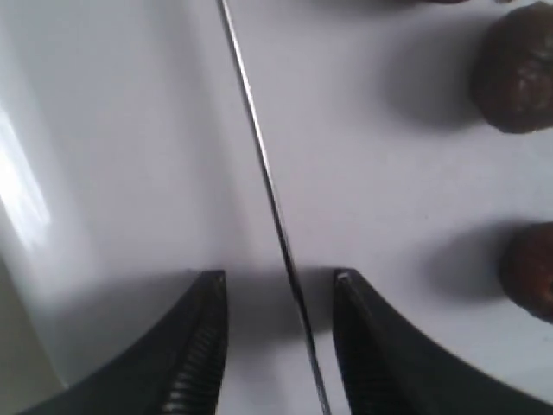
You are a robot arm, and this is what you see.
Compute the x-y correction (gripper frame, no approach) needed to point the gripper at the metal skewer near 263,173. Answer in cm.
left 0.5 centimetres, then up 3.6 centimetres

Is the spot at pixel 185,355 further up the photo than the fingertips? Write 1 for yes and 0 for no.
0

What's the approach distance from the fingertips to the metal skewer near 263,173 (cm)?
0.7 centimetres

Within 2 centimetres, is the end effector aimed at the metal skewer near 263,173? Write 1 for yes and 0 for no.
0

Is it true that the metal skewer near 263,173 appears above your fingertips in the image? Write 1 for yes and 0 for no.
1

